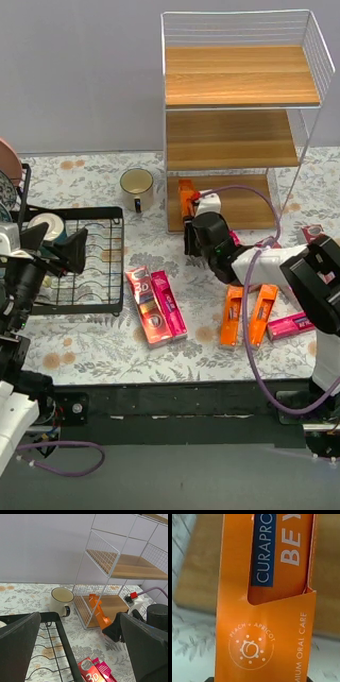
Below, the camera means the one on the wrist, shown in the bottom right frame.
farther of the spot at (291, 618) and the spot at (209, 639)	the spot at (209, 639)
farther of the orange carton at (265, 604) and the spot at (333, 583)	the spot at (333, 583)
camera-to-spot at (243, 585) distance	4.6 inches
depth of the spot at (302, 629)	4.7 inches
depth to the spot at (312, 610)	4.7 inches
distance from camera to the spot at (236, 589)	4.6 inches
